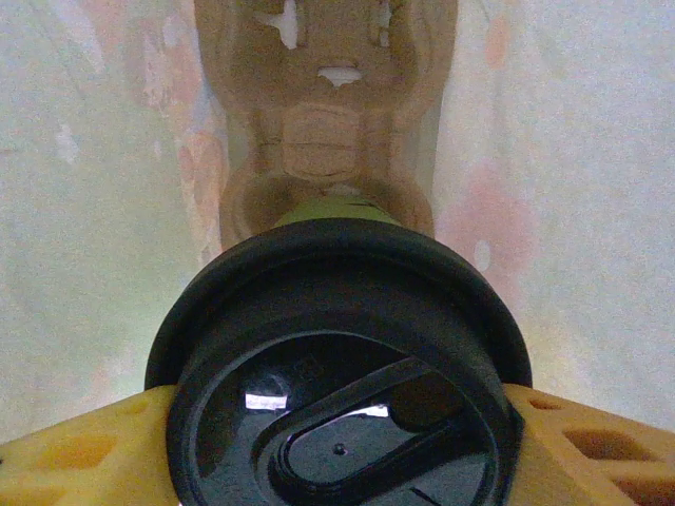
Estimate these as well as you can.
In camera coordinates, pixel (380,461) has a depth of 3.2 in.
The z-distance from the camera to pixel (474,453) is 3.0 in.
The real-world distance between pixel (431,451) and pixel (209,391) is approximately 1.7 in.
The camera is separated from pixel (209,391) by 2.8 in.
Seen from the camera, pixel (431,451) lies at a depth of 3.1 in.
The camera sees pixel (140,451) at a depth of 2.8 in.
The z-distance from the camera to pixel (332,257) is 3.2 in.
